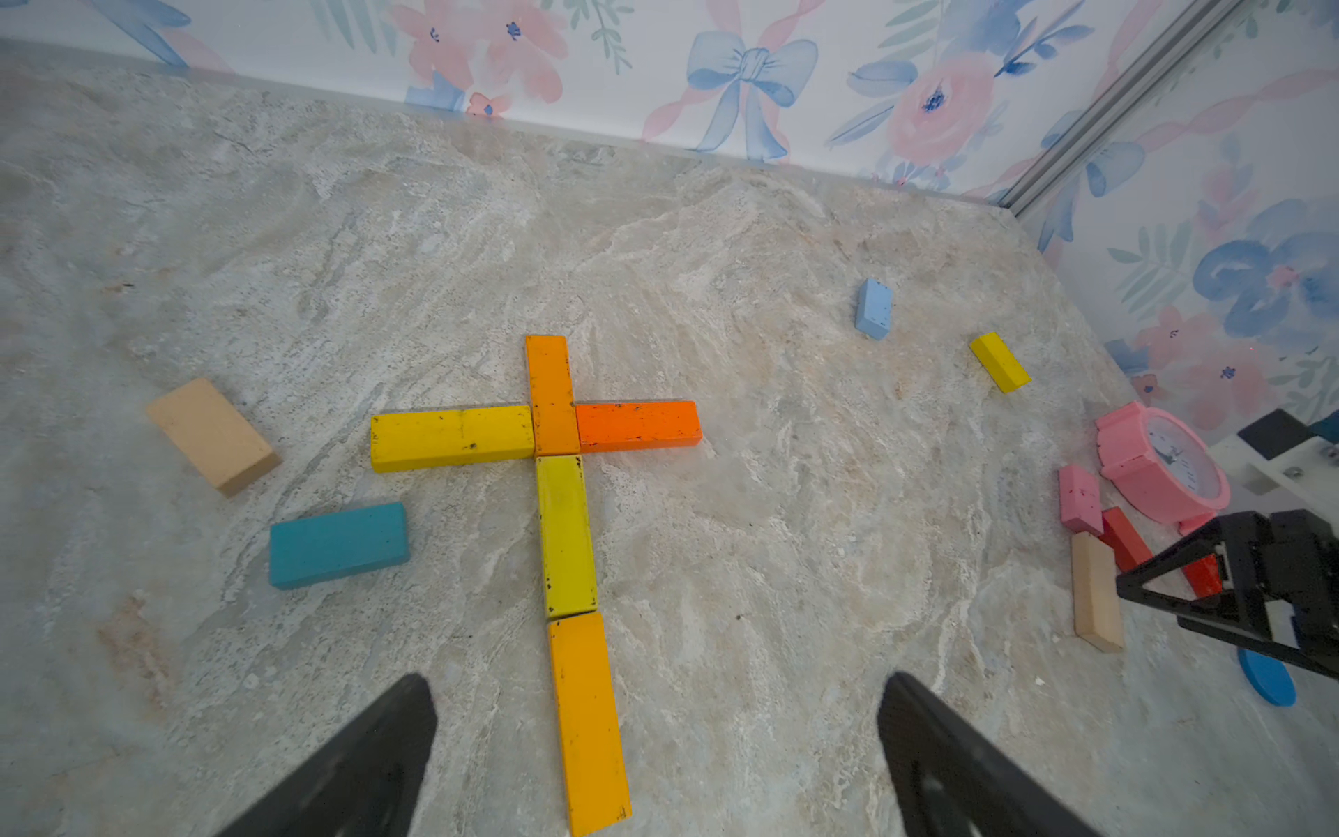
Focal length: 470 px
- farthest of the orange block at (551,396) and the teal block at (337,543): the orange block
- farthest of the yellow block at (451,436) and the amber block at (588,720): the yellow block
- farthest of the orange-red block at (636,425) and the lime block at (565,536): the orange-red block
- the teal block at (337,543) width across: 3.1 centimeters
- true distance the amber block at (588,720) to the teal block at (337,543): 15.3 centimeters
